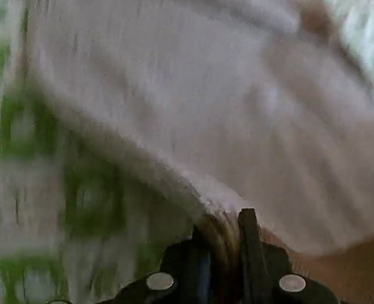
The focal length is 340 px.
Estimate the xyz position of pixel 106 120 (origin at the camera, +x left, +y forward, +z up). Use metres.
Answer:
(0.052, 0.211, 0.020)

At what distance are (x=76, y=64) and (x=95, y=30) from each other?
44mm

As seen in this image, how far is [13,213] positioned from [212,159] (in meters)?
0.15

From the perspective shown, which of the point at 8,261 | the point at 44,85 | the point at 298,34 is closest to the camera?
the point at 8,261

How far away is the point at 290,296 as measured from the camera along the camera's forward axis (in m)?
0.07

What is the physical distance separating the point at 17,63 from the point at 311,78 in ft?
1.10

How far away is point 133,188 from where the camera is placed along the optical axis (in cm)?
20.5

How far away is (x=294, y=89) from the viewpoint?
367 millimetres

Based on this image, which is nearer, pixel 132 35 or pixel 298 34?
pixel 132 35

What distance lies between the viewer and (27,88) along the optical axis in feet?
0.64

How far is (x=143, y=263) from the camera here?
0.19 m

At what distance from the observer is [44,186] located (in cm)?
17.7

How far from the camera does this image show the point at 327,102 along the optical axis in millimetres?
376

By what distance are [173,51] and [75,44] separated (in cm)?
9.3

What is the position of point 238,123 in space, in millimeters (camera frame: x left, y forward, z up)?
(-45, 289, 25)

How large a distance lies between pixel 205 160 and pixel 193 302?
174mm

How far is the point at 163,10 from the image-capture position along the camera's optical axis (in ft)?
1.04

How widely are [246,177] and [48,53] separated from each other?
0.575ft

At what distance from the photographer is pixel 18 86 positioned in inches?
7.56

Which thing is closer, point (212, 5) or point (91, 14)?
point (91, 14)

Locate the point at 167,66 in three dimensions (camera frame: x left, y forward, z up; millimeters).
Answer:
(17, 278, 72)

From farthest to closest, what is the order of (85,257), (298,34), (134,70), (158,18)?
1. (298,34)
2. (158,18)
3. (134,70)
4. (85,257)

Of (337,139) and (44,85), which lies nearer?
(44,85)
